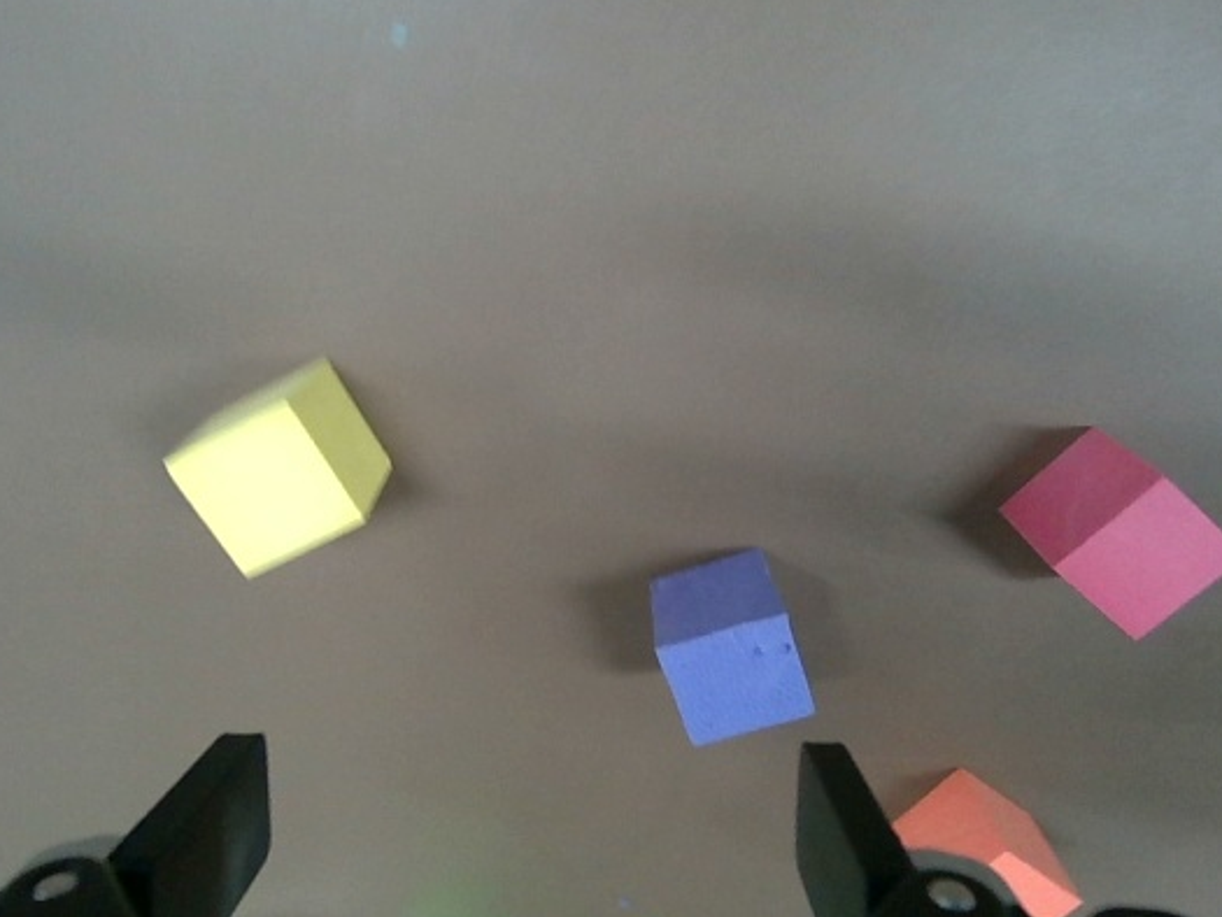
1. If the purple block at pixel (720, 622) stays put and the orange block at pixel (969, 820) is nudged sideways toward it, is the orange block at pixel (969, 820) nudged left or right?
left
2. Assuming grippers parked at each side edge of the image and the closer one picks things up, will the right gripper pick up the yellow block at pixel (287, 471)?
no
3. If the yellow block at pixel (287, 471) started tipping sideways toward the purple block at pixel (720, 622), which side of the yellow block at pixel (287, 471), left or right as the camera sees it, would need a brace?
right
